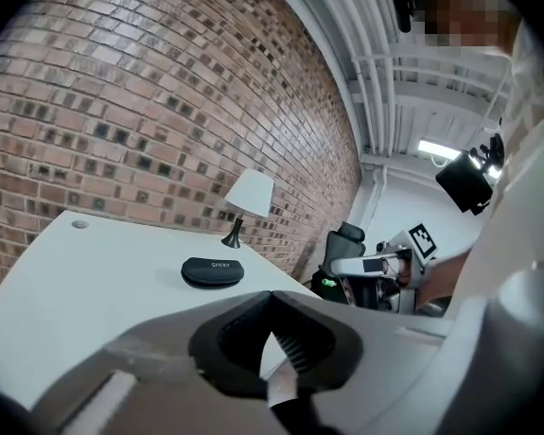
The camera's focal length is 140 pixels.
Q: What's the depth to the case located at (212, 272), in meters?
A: 0.300
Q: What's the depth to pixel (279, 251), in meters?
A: 1.220
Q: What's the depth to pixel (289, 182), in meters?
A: 1.003
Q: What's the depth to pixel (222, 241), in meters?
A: 0.646
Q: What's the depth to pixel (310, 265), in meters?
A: 1.995
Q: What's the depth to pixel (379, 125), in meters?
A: 1.434
